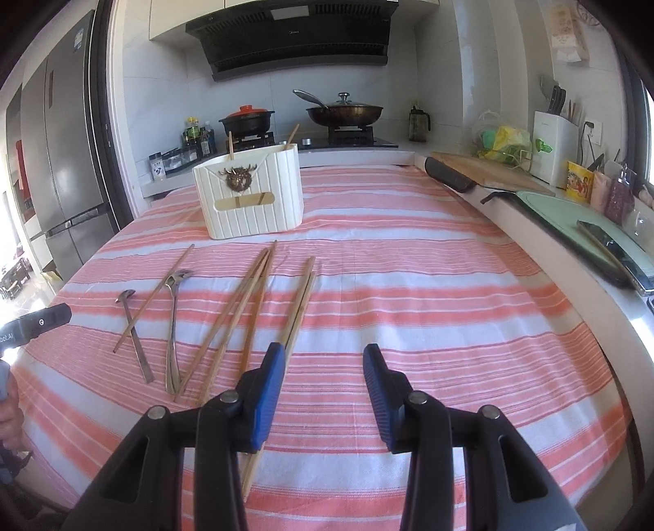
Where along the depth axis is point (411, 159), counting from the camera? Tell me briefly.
0.724 metres from the camera.

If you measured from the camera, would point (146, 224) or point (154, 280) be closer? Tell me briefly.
Point (154, 280) is closer to the camera.

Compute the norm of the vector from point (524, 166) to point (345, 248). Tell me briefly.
That's roughly 0.799 metres.

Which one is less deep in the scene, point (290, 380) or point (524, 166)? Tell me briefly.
Point (290, 380) is the nearer one.

